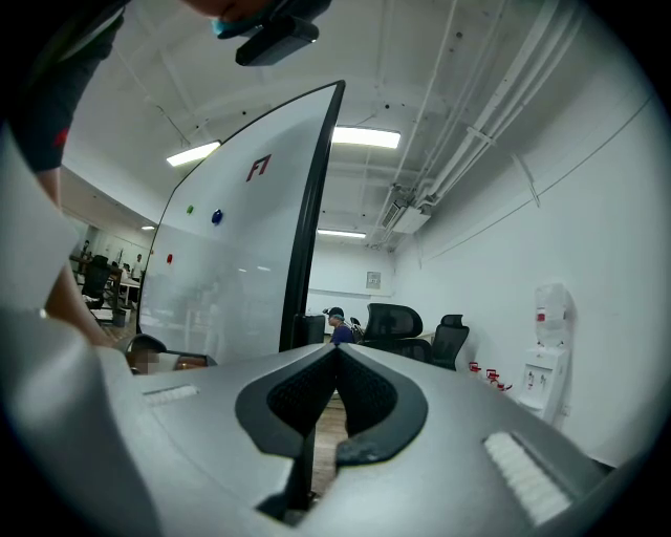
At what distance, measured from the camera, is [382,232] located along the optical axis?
4.422m

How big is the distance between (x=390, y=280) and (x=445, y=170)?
12.482ft

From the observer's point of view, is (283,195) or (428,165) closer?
(283,195)

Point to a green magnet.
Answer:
(189, 210)

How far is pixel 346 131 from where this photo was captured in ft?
4.495

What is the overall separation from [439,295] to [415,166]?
234.4cm

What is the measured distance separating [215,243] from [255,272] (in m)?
0.141

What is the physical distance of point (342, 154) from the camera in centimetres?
238.7

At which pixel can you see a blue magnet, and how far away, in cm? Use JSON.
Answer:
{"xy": [216, 217], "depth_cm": 25.7}

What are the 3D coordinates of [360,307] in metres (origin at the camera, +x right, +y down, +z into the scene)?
(0.673, 1.314, 4.821)

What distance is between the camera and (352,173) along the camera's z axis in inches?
106.89

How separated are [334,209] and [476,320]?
11.939ft

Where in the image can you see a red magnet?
(170, 257)

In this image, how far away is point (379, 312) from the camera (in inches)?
29.25

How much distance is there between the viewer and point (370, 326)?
69.7cm

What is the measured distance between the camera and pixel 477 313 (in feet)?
5.013

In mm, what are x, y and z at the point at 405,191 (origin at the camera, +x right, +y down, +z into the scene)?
(1249, -1394, 2689)

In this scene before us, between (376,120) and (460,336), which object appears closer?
(460,336)

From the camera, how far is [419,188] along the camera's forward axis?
2.303 metres

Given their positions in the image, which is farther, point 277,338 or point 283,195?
point 283,195
